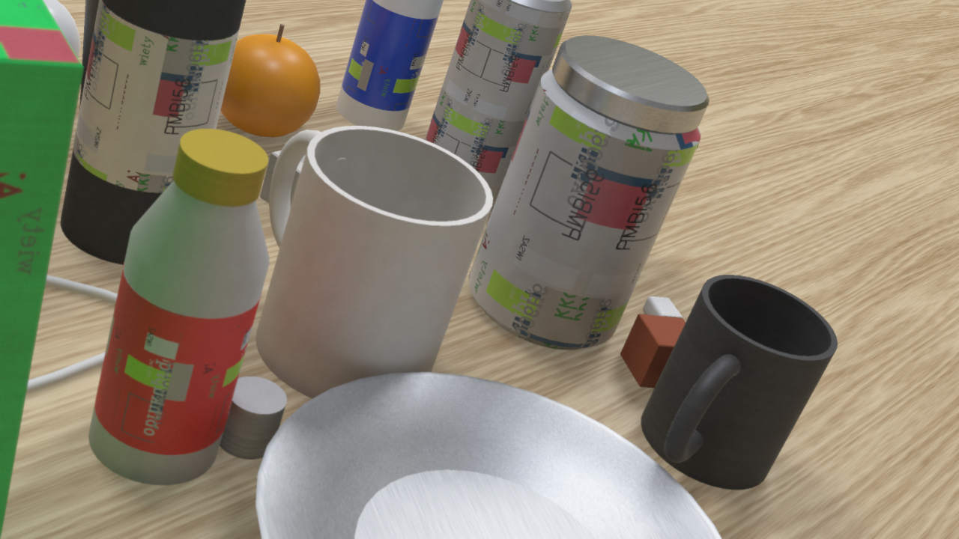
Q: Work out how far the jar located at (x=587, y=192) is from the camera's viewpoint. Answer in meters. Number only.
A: 0.599
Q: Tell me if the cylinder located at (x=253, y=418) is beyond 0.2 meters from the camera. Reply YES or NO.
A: YES
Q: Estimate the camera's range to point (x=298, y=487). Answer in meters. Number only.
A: 0.479
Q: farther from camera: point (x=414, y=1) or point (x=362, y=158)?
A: point (x=414, y=1)
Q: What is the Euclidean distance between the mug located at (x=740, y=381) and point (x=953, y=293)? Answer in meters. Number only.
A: 0.367
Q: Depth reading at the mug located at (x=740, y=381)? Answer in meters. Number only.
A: 0.565
